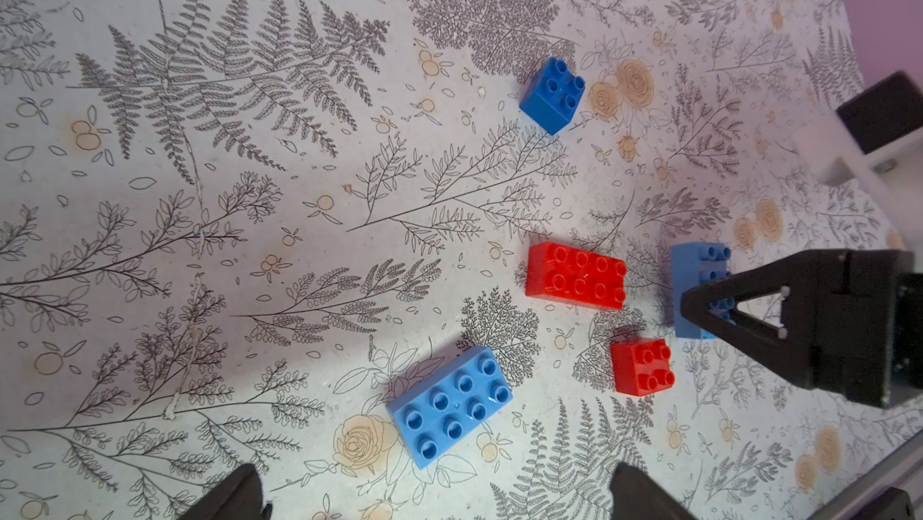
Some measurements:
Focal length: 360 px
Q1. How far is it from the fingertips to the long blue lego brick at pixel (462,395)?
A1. About 104 millimeters

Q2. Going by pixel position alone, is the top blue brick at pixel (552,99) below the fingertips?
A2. No

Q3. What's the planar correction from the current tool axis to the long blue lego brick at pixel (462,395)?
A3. 11 millimeters to the right and 58 millimeters down

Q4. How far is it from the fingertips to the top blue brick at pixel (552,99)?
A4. About 228 millimeters

